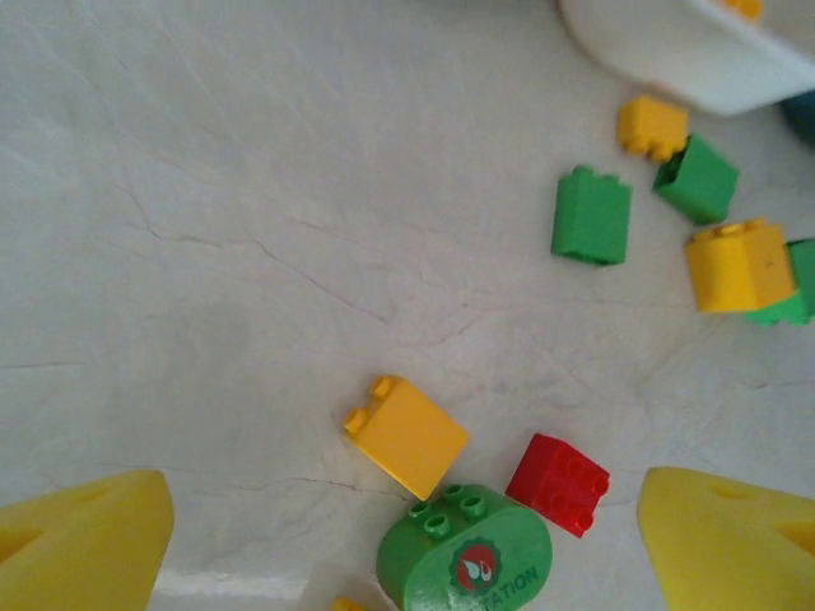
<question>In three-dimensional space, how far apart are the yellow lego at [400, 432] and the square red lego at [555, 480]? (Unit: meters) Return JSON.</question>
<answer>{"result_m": 0.072}</answer>
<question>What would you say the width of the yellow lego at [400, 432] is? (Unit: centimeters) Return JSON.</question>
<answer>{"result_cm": 4.0}</answer>
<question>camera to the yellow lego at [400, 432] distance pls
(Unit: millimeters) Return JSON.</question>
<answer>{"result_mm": 189}</answer>
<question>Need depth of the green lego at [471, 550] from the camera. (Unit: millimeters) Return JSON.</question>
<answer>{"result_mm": 179}</answer>
